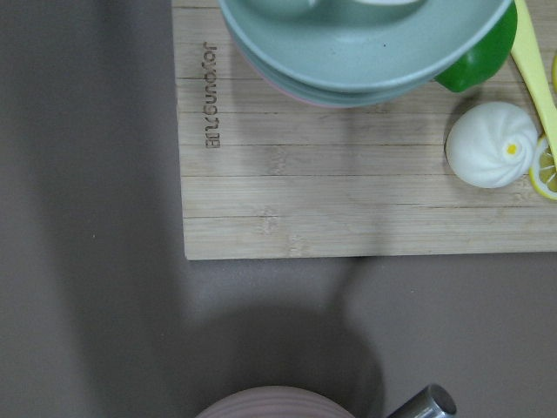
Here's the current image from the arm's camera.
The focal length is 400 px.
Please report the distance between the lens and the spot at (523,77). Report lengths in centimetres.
28.6 cm or so.

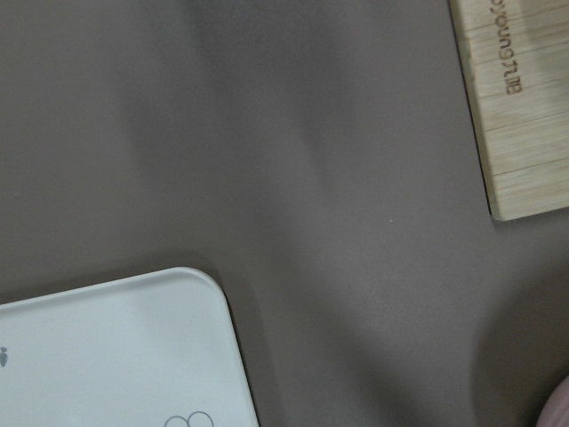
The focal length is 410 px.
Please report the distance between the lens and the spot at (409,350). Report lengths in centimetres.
31.6 cm or so.

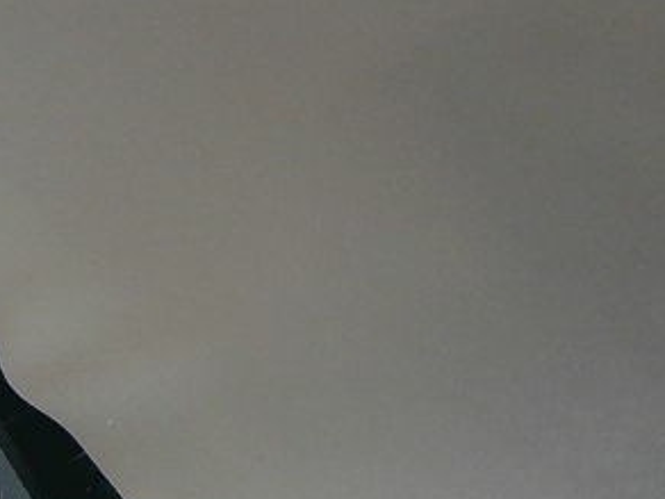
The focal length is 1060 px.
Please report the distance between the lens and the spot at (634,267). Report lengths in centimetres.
34.9 cm or so.

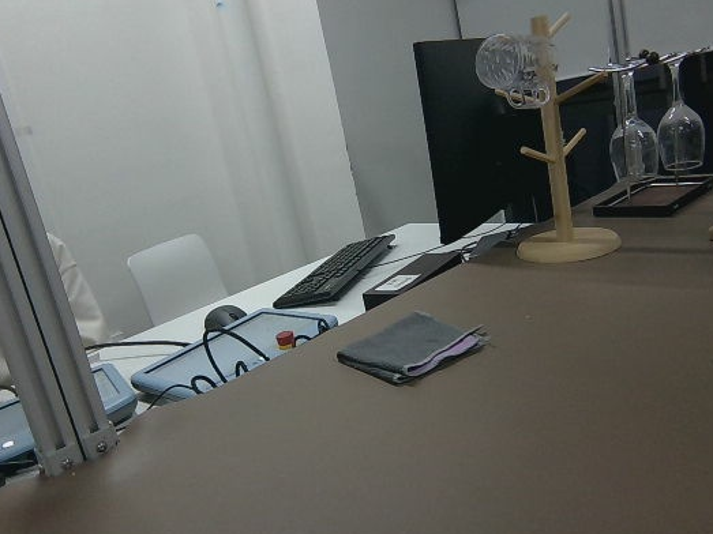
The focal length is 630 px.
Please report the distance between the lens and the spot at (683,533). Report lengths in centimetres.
36.3 cm or so.

